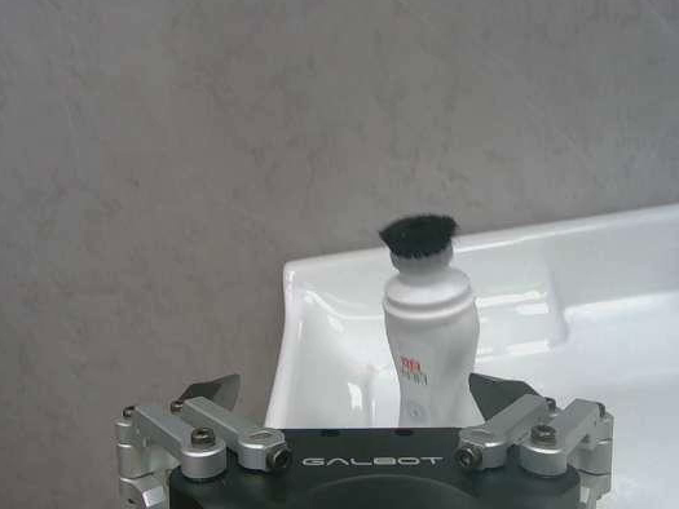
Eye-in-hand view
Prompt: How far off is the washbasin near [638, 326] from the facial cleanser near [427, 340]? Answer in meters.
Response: 0.256

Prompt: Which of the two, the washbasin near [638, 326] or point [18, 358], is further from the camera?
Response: point [18, 358]

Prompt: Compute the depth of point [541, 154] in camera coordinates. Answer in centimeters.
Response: 40.1

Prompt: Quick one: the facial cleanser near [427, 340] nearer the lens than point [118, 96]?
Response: yes

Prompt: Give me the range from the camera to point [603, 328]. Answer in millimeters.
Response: 379

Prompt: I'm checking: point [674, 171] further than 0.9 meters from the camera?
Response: no

